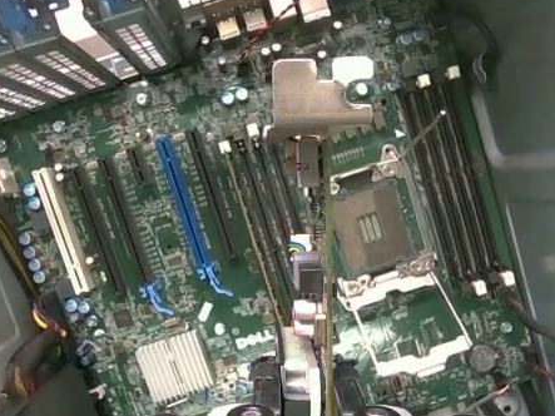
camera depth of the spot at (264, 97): 33.4cm.
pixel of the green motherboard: (114, 298)
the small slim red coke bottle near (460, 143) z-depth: Not in view.
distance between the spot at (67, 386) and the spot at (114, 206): 11.8cm.
